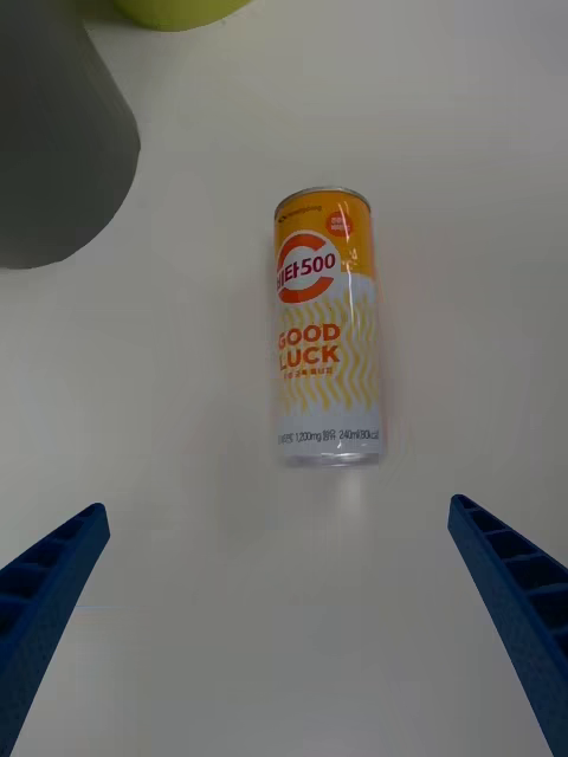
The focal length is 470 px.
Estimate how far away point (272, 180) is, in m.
0.291
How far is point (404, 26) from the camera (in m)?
0.291
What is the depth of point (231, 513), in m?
0.252
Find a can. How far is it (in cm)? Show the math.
Pixel: (326, 279)
Opposite edges: (277, 326), (376, 325)
Span in pixels = √((376 − 277)² + (326 − 325)²) = 99 px
Actual span ≈ 4.7 cm
Depth = focal length × actual span / span in pixels = 470 × 4.7 / 99 = 22.3 cm
